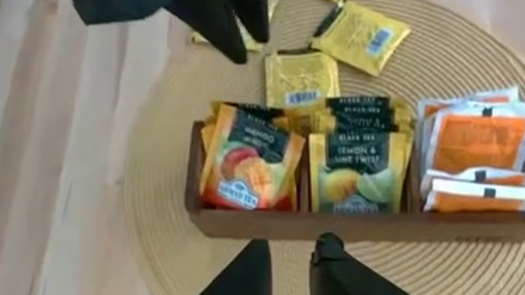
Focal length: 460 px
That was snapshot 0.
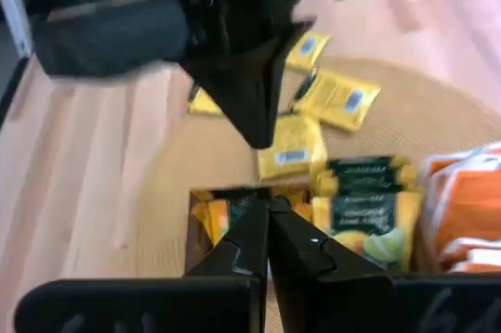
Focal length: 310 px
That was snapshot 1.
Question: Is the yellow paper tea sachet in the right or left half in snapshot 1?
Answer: right

